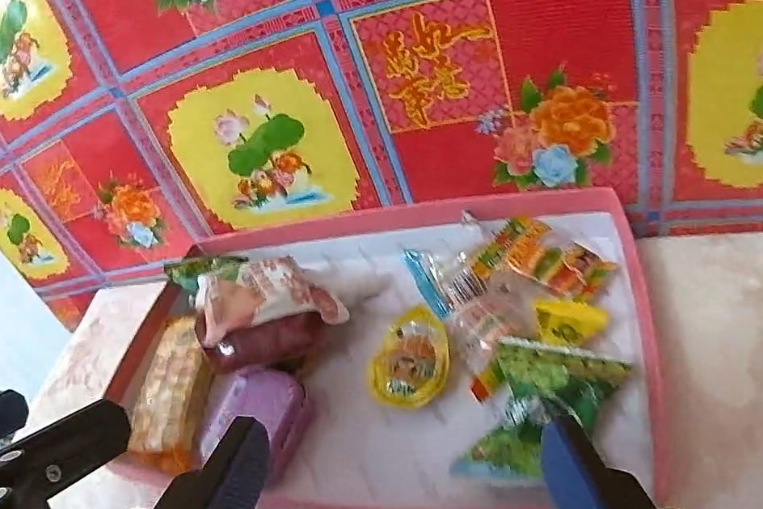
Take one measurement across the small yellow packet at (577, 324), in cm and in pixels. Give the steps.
Physical size ≈ 3.1 cm
Endpoints: (536, 320), (605, 327)
Apparent size = √((605 - 536)² + (327 - 320)²) = 69 px
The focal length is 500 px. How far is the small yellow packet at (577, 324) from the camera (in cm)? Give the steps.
Distance = focal length · physical size / apparent size = 500 · 3.1 / 69 = 22.5 cm
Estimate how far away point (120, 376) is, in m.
0.26
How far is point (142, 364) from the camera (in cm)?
27.5
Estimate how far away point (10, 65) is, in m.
0.23
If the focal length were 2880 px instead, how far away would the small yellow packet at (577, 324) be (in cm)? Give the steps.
Distance = focal length · physical size / apparent size = 2880 · 3.1 / 69 = 129.4 cm
